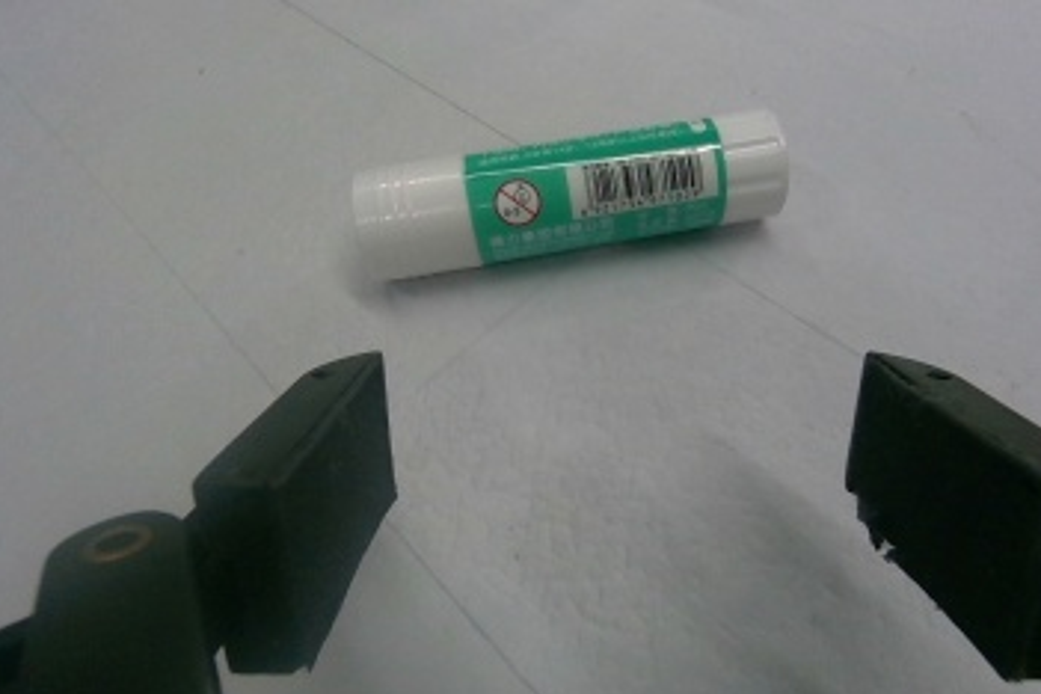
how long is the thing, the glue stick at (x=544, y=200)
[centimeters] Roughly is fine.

10 centimeters or so.

